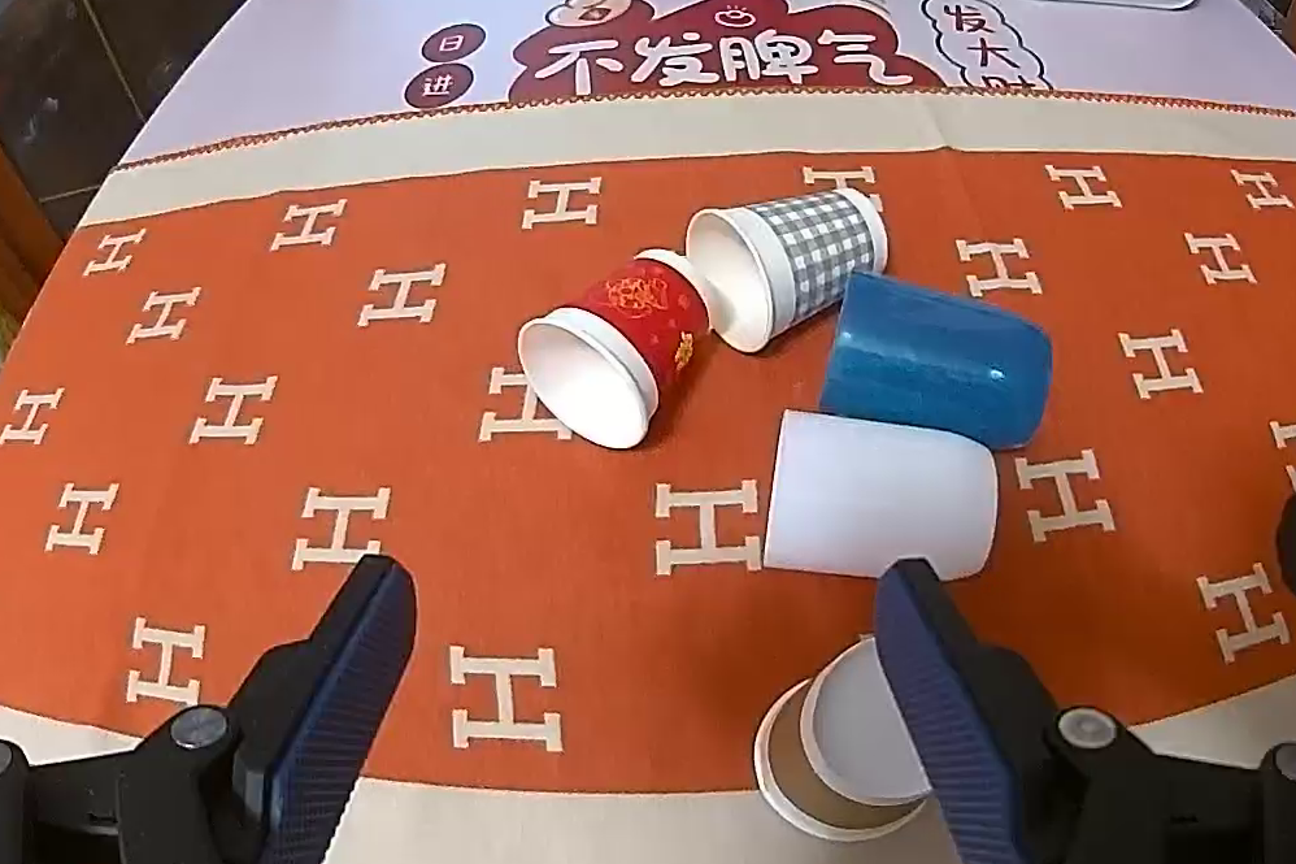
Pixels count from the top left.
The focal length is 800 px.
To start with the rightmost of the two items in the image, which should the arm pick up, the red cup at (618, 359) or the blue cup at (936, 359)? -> The blue cup
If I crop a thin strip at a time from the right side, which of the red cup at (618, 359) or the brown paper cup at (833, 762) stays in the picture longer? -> The red cup
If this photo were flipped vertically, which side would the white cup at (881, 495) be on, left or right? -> Right
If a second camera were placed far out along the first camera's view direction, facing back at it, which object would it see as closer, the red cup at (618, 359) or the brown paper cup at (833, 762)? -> The red cup
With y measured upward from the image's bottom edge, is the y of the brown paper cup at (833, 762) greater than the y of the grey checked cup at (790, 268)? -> No
